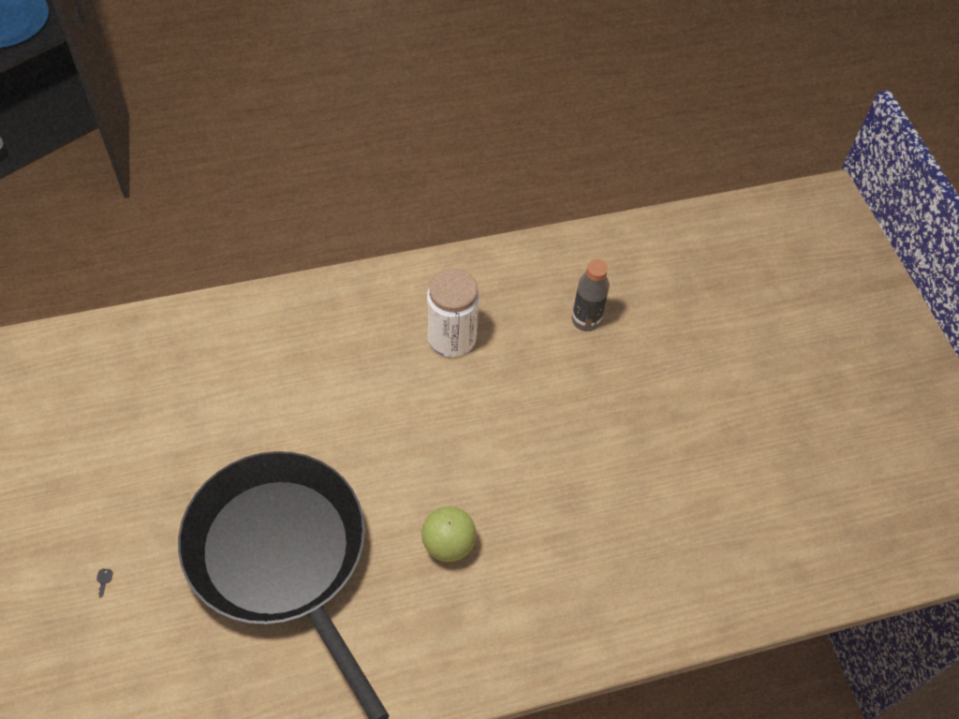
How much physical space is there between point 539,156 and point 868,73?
107.4 cm

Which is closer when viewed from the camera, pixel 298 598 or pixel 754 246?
pixel 298 598

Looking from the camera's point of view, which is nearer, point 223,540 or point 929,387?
point 223,540

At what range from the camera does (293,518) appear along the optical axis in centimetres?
143.3

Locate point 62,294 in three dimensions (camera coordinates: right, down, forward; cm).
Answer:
(-104.3, -16.3, 265.2)

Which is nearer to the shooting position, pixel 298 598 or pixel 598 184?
pixel 298 598

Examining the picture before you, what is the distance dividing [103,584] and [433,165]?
1.800 meters

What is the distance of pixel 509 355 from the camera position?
1592 mm

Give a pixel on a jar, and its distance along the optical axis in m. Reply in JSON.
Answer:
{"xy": [452, 313], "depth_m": 1.489}

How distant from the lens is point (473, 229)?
2815 mm

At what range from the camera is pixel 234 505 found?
1440mm

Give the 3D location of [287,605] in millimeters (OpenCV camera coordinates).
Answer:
(-247, 317, 1369)

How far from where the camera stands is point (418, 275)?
166.4 centimetres

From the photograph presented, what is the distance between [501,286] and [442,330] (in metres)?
0.177

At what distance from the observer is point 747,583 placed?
4.638 feet

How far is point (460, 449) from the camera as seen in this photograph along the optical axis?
150.3cm

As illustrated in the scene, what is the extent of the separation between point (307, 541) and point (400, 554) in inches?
4.92

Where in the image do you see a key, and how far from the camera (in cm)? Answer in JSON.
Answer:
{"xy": [104, 579], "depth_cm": 137.8}

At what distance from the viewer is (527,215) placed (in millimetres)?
2848
